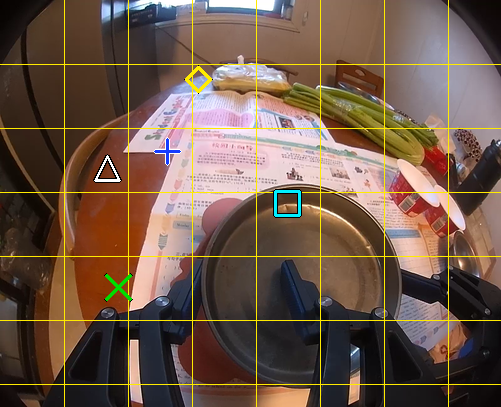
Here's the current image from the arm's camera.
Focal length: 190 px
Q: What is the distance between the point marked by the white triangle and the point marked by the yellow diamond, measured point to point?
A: 451 mm
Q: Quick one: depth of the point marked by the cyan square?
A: 147 mm
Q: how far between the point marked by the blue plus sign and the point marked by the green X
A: 204 mm
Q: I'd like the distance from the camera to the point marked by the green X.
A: 147 mm
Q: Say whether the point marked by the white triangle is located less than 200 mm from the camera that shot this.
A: No
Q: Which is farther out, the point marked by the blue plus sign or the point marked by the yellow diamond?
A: The point marked by the yellow diamond
